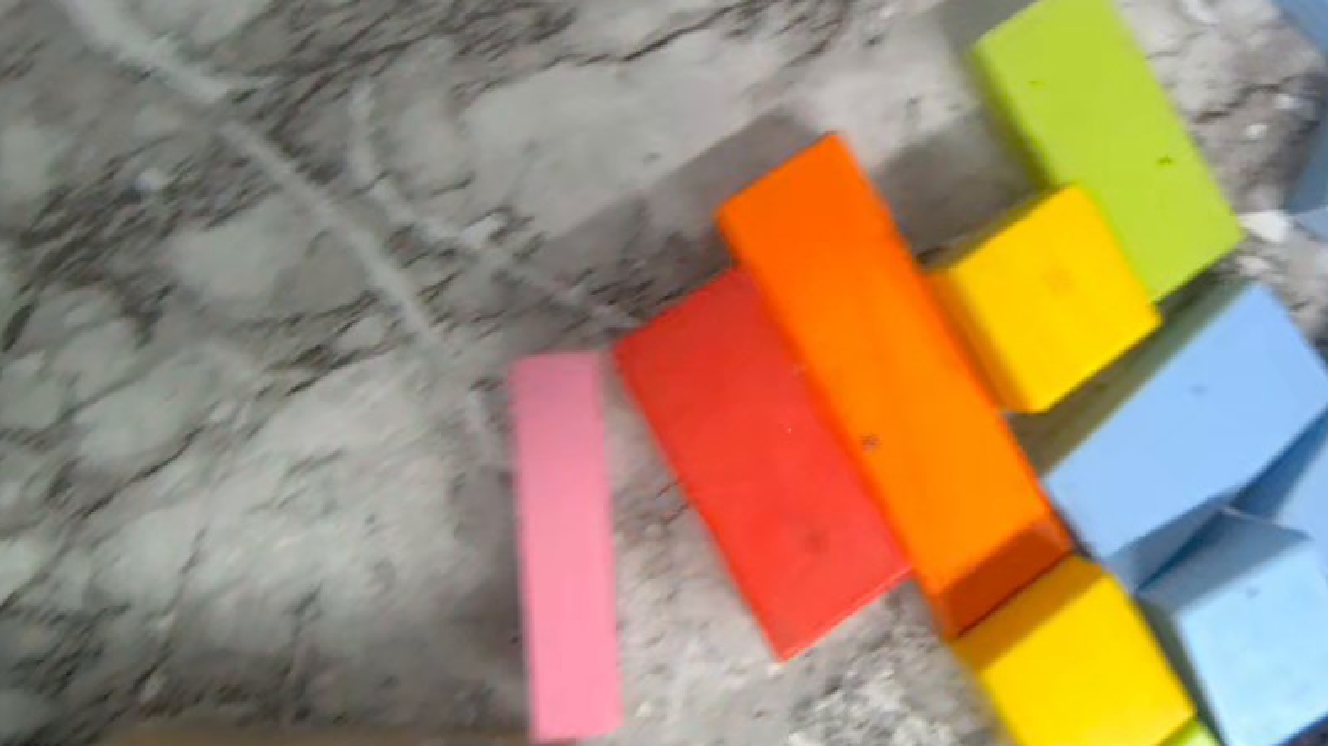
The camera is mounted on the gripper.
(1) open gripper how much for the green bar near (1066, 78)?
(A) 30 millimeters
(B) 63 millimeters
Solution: (A) 30 millimeters
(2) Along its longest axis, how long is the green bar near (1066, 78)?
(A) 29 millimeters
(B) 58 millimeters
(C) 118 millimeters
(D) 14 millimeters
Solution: (B) 58 millimeters
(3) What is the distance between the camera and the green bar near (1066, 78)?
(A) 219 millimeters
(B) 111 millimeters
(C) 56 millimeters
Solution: (A) 219 millimeters
